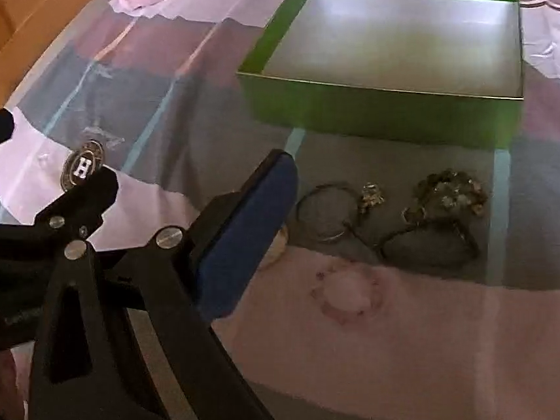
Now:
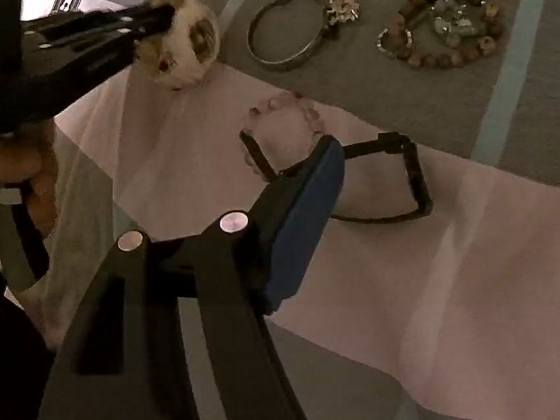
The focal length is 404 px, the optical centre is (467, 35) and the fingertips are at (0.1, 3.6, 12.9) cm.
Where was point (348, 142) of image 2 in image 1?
[400, 288]
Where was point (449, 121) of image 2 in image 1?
[464, 263]
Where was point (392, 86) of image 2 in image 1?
[418, 244]
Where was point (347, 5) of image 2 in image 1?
[374, 193]
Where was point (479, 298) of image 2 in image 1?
[513, 368]
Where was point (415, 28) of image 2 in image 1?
[426, 204]
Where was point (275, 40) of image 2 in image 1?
[318, 220]
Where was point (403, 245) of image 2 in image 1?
[453, 346]
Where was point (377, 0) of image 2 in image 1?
[393, 187]
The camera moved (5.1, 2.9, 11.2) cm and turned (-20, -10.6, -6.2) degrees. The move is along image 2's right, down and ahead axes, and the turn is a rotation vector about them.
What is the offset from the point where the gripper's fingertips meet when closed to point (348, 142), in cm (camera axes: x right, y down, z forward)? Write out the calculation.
Same point in image 1: (400, 288)
Lens distortion: too large to triangulate
Estimated depth: about 20.8 cm
Right of the camera: about -6.5 cm
Down from the camera: about 5.9 cm
Offset = (right, down, depth) - fingertips = (-6.5, 5.9, 20.8) - (0.1, 3.6, 12.9) = (-6.6, 2.3, 7.9) cm
If I closed now, would that point be between the fingertips? no
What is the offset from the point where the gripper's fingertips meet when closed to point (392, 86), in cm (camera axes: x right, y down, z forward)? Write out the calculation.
Same point in image 1: (418, 244)
Lens distortion: too large to triangulate
Estimated depth: about 22.6 cm
Right of the camera = (x - centre x) * depth / focal length = (392 - 467) * 22.6 / 404 = -4.2 cm
Down from the camera = (y - centre y) * depth / focal length = (86 - 35) * 22.6 / 404 = 2.9 cm
Offset = (right, down, depth) - fingertips = (-4.2, 2.9, 22.6) - (0.1, 3.6, 12.9) = (-4.3, -0.7, 9.7) cm
If I closed now, would that point be between the fingertips? no
